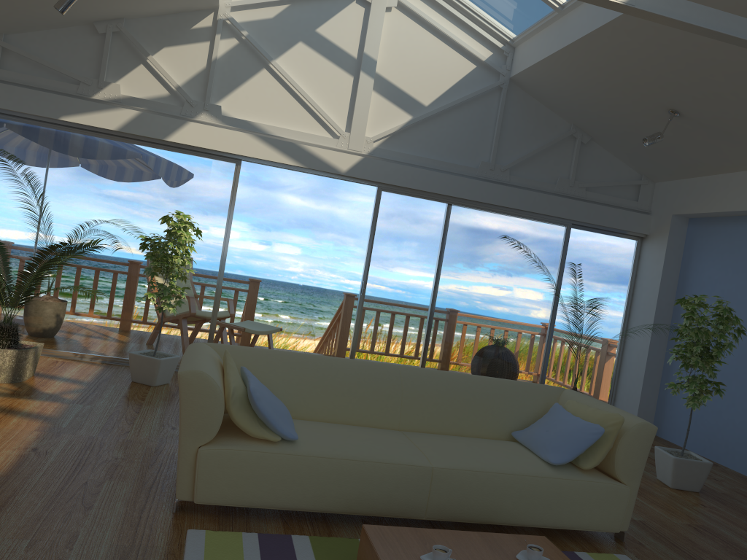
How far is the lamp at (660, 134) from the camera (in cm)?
537.7
